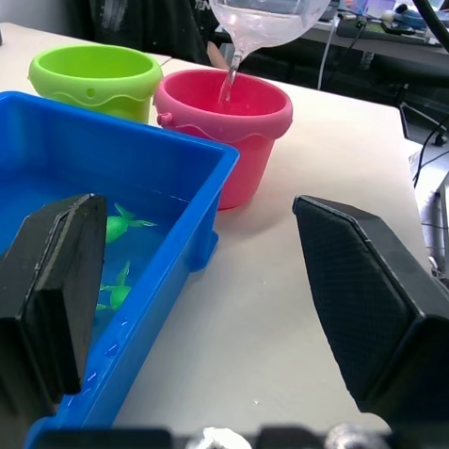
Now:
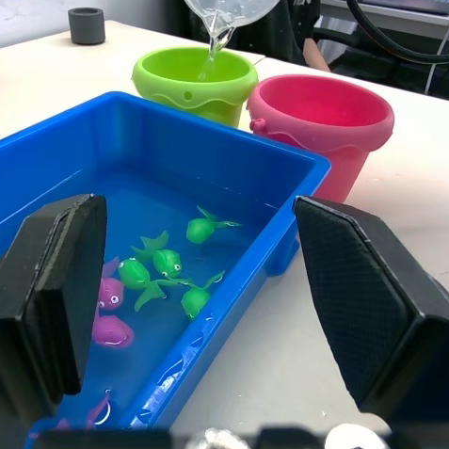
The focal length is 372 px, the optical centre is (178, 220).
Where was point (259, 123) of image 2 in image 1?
[166, 117]
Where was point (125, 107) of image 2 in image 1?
[23, 108]
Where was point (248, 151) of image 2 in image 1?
[156, 145]
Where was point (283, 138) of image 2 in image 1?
[192, 131]
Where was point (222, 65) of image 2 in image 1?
[125, 61]
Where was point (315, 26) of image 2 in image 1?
[216, 31]
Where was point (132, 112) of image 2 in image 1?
[31, 112]
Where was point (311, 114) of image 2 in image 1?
[217, 108]
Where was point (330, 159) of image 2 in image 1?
[238, 148]
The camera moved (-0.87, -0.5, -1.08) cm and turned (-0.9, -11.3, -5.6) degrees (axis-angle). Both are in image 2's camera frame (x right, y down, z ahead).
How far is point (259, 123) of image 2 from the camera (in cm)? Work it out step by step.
Same point in image 1: (166, 117)
Lens distortion: small
Without the rotation = (166, 117) rotated by (0.9, 11.3, 5.6) degrees = (251, 112)
Disparity in y = 112 - 123 = -11 px
Pixels from centre = 112 - 220 = -108 px
Depth = (focal length * move down - pixels from centre * move ahead) / disparity = (372 * (-0.5) - (-108) * (-1.08)) / (-11) = (-186 - 116.64) / (-11) = -302.64 / (-11) = 27.5 cm
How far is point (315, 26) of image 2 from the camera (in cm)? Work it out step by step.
Same point in image 1: (216, 31)
Lens distortion: small
Without the rotation = (216, 31) rotated by (0.9, 11.3, 5.6) degrees = (313, 23)
Disparity in y = 23 - 26 = -3 px, too small to triangulate
Estimated depth ~ 102.7 cm
